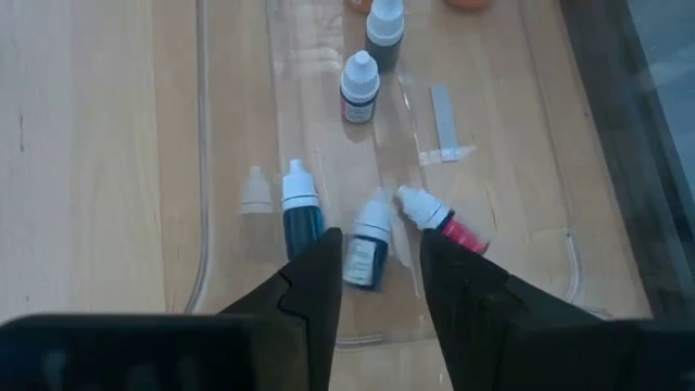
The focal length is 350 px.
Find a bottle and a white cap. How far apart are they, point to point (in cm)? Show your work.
Bottle: pixel (426, 210), depth ≈ 16.4 cm
White cap: pixel (300, 196), depth ≈ 15.8 cm
Offset across the image ≈ 5.8 cm
Depth offset = 16.4 - 15.8 = 0.6 cm
Distance = √(offset across the image² + depth offset²) = √(5.8² + 0.6²) = 5.8 cm
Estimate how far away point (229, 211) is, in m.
0.176
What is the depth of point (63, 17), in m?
0.196
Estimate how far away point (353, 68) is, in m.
0.144
